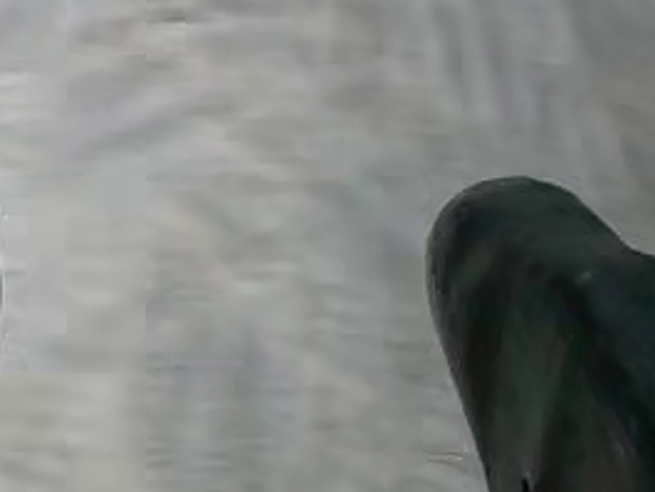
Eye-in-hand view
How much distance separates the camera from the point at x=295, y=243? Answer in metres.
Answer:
That's 0.49m.
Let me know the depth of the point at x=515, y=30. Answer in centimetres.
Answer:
Depth: 67cm.
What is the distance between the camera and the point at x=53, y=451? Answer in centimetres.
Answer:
It's 38cm away.
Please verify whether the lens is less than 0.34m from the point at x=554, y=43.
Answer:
No.
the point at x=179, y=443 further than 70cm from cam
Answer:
No.
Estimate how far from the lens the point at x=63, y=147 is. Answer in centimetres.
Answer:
Roughly 51cm.
